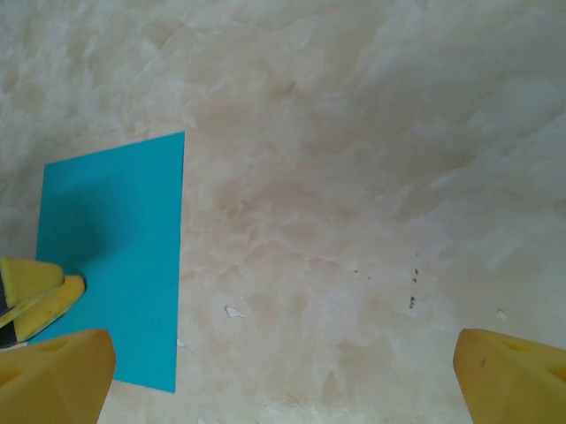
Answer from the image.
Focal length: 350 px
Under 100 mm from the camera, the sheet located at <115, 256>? no
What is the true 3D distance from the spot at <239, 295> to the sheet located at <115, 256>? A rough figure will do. 130 mm
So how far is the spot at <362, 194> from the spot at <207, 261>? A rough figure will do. 118 mm
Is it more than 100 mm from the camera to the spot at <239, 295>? yes
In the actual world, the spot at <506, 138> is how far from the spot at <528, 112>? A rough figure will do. 15 mm
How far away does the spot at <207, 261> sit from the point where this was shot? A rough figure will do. 247 mm
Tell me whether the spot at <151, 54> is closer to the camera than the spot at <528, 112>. no
